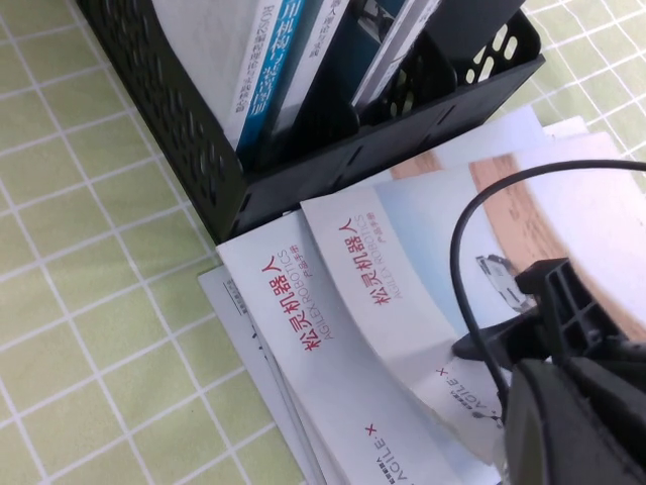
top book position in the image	x=404, y=304
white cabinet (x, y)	white cabinet not found
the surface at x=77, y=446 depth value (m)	0.364
